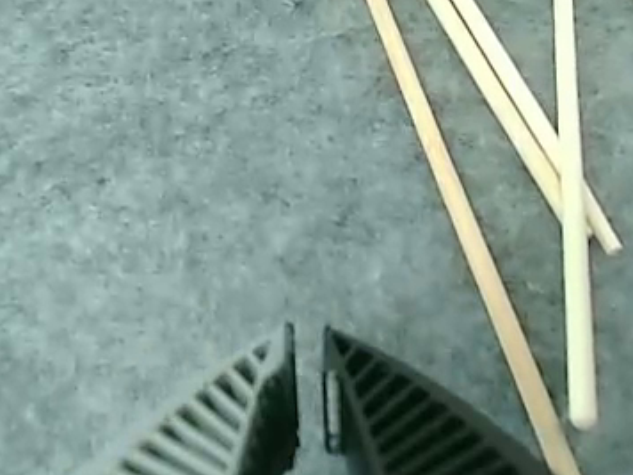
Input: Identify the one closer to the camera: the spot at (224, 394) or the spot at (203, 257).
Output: the spot at (224, 394)
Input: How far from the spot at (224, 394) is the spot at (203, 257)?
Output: 0.091 m
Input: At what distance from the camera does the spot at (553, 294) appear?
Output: 0.191 m
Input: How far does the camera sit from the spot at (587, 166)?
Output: 0.208 m
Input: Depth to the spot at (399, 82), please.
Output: 0.222 m
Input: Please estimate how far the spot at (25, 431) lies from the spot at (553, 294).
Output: 0.123 m
